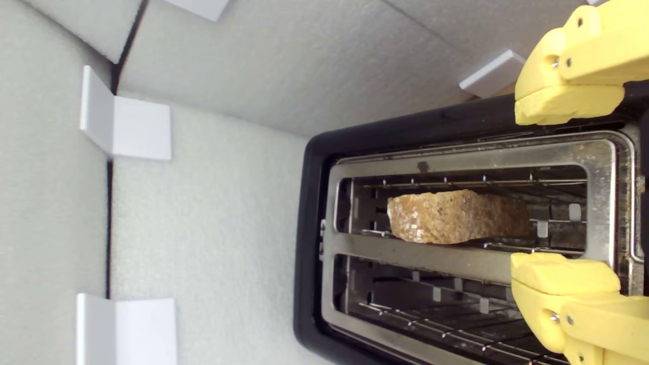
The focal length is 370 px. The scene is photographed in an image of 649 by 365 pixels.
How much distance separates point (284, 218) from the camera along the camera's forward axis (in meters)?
0.544

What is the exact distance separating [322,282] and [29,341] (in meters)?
0.258

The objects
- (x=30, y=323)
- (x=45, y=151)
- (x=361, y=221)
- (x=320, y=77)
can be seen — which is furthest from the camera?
(x=320, y=77)

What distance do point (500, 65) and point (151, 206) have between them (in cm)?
48.1

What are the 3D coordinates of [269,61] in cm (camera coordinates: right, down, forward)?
(-5.3, -16.1, 46.2)

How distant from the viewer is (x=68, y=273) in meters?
0.313

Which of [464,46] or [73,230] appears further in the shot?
[464,46]

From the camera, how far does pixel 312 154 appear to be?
43.6 cm

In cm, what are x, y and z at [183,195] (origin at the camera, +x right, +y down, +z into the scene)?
(-16.1, 0.5, 46.7)

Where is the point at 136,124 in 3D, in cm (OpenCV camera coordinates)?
(-21.9, -8.2, 46.6)

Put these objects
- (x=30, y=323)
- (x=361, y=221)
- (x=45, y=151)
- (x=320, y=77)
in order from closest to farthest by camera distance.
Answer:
(x=30, y=323)
(x=45, y=151)
(x=361, y=221)
(x=320, y=77)

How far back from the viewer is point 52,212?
31.4 cm

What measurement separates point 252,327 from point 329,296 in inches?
4.47

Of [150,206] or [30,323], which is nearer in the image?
[30,323]

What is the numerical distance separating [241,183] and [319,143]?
0.151m

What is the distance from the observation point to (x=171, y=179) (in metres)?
0.467

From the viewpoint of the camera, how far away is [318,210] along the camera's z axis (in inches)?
16.51

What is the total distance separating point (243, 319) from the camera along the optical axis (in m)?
0.438

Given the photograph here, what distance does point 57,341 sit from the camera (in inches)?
10.98

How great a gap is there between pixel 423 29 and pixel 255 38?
19.6cm

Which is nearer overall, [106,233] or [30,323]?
[30,323]

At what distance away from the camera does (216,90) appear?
0.506 metres

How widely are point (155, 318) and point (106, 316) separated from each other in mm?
50
